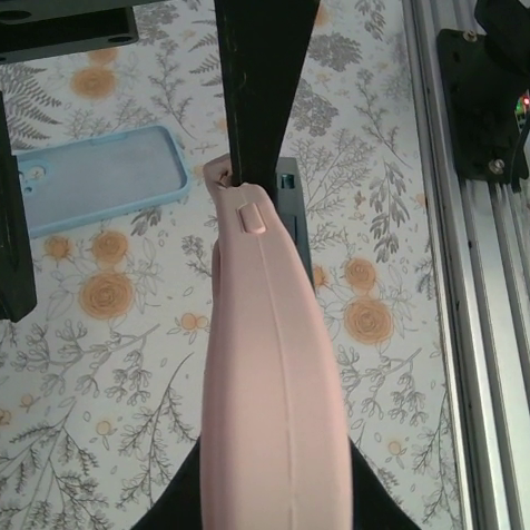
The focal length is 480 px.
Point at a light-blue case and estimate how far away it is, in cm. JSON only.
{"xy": [99, 178], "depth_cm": 40.4}
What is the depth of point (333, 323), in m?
0.38
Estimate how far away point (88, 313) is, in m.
0.35
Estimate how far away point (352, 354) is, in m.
0.37
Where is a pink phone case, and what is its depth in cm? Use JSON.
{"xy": [276, 486], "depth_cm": 5.3}
